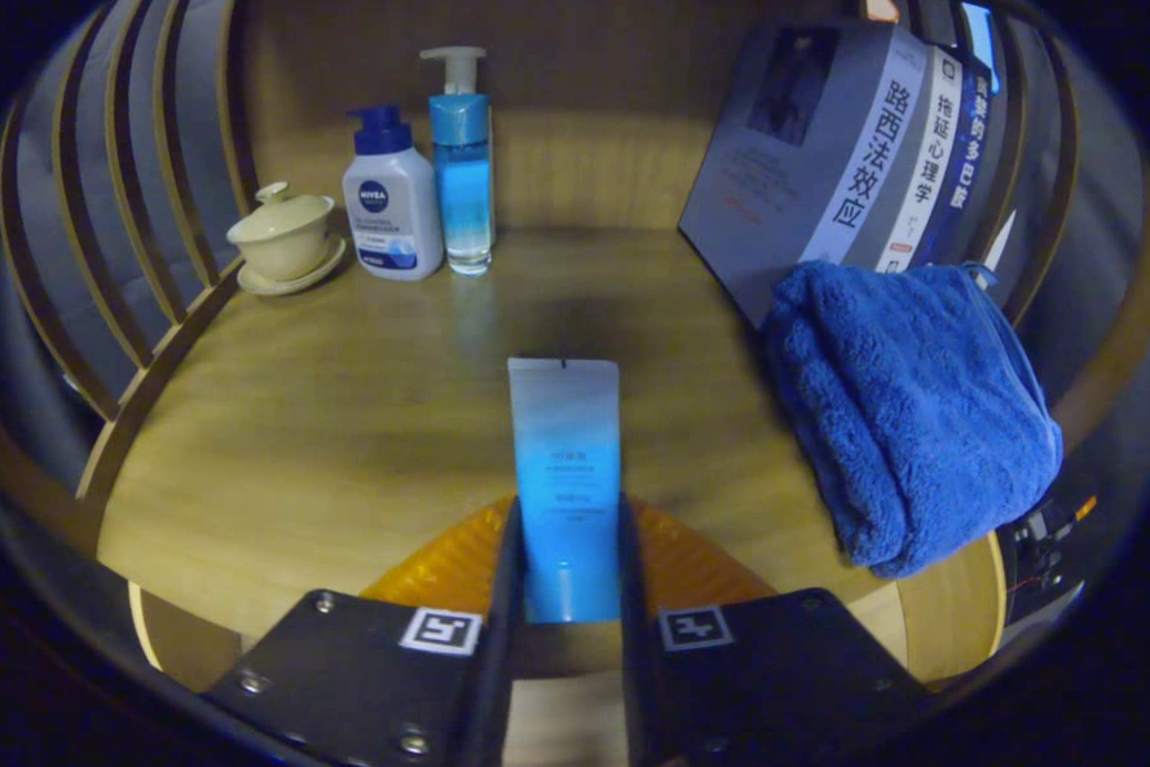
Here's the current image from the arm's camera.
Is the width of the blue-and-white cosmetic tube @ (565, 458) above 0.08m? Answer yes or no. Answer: No
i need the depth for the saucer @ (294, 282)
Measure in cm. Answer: Maybe 25.2cm.
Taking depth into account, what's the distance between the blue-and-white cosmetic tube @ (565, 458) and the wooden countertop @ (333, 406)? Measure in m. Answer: Somewhere around 0.132m.
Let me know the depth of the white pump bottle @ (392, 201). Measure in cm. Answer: Estimated at 23.5cm.
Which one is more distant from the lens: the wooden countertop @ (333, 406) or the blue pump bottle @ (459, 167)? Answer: Looks like the blue pump bottle.
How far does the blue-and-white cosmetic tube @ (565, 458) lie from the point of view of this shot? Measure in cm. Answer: It's about 13.4cm away.
